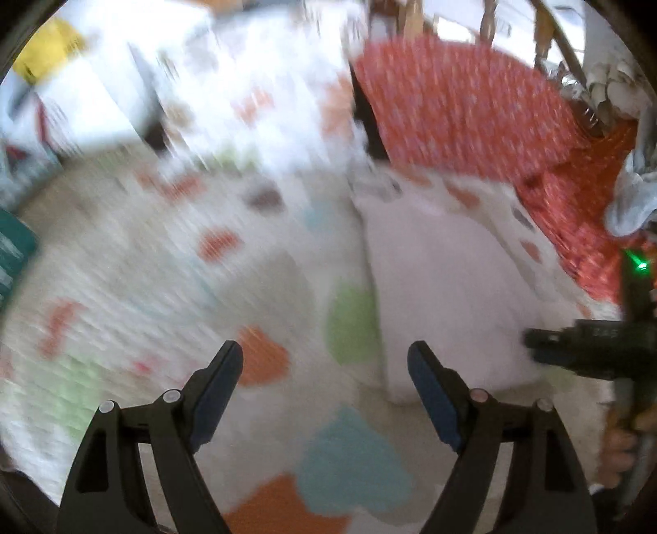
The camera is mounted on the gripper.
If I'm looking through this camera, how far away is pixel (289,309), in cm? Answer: 24.8 centimetres or so.
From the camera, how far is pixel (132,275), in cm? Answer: It's roughly 25.2 centimetres from the lens.
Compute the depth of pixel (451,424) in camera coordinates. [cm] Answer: 6.2 centimetres.
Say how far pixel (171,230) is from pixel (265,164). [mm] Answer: Looks like 215 millimetres.
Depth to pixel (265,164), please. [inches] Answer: Close to 17.1 inches.
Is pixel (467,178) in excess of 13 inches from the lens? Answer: yes
